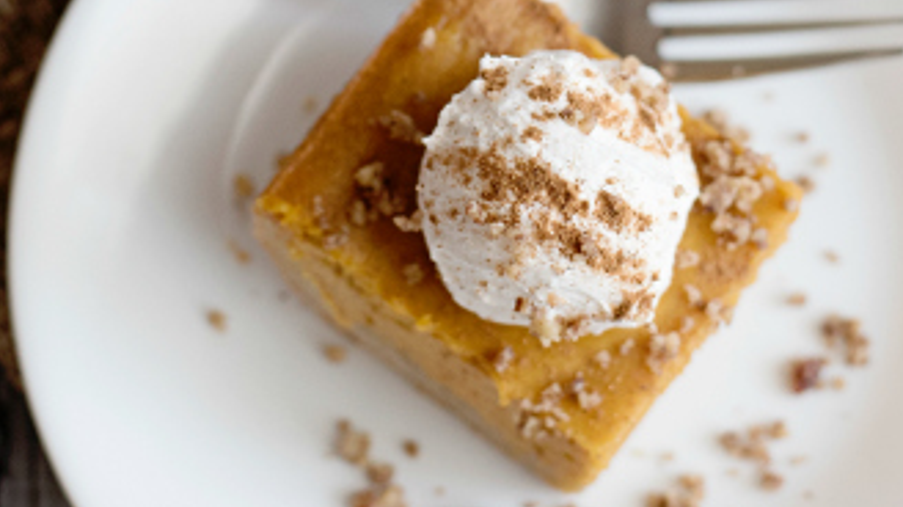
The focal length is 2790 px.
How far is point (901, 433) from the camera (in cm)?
43.6
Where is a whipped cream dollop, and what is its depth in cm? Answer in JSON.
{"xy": [557, 194], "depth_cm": 39.5}
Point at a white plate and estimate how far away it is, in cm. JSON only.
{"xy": [871, 249], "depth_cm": 44.5}
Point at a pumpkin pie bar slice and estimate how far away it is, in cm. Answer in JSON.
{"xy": [403, 285], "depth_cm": 41.1}
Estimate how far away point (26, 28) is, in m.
0.459
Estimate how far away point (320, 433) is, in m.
0.437
